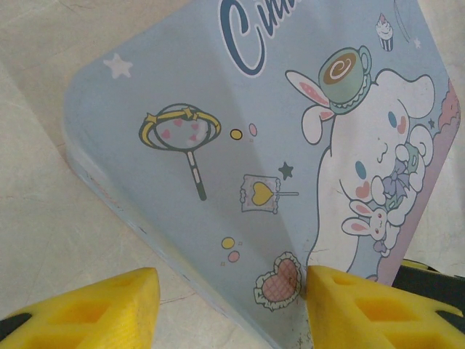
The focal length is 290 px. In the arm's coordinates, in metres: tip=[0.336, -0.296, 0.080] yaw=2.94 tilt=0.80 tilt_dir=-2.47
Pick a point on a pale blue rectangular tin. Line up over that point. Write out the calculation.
Pale blue rectangular tin: pixel (218, 145)
Where the gripper would land: (230, 283)
Offset right in the image ≈ -0.011 m
Offset up in the image ≈ 0.043 m
Image right, in the arm's axes = (cos(yaw), sin(yaw)) = (cos(2.94), sin(2.94)) = (-0.980, 0.200)
Image up, in the arm's axes = (-sin(yaw), cos(yaw)) = (-0.200, -0.980)
Move = offset right · image right + offset up · image up = -0.011 · (-0.980, 0.200) + 0.043 · (-0.200, -0.980) = (0.002, -0.044) m
Goal = tip + move = (0.336, -0.296) + (0.002, -0.044) = (0.338, -0.340) m
Length of the move = √(0.002² + (-0.044)²) = 0.044 m
Already lined up (within 0.02 m)? 0.044 ≥ 0.02, so no
